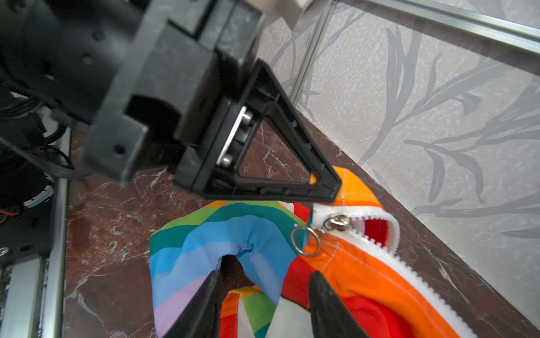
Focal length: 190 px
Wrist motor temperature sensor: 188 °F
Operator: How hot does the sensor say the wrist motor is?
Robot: 188 °F
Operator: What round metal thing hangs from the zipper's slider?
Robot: Ring
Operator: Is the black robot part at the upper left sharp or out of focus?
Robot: Somewhat out of focus
Operator: which is nearer, point x=439, y=252 or the zipper seen at x=407, y=269
Answer in a sentence.
Robot: In the comparison between point x=439, y=252 and the zipper seen at x=407, y=269, the closer to the camera is the zipper seen at x=407, y=269.
Operator: which is deeper point x=468, y=133 or point x=135, y=294
Answer in a sentence.
Robot: Measured from the camera, the farther of point x=468, y=133 and point x=135, y=294 is point x=468, y=133.
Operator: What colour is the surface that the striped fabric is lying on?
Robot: The surface is dark reddish brown with lighter veins.
Operator: Tell me if point x=311, y=156 is farther away than point x=62, y=42.
Robot: yes
